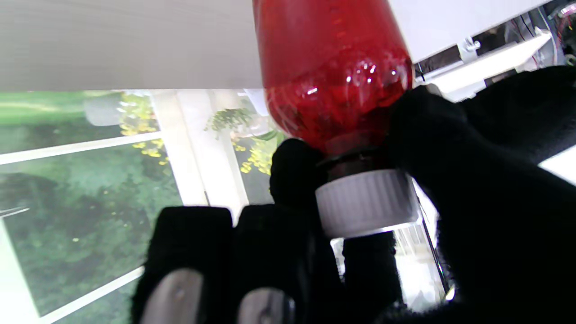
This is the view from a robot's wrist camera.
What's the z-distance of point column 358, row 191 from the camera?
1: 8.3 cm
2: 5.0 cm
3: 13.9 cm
1
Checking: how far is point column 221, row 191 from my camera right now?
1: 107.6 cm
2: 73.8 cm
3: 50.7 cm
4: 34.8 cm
3
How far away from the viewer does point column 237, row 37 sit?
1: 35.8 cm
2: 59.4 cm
1
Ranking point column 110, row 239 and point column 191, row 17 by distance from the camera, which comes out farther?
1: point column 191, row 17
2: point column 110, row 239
2
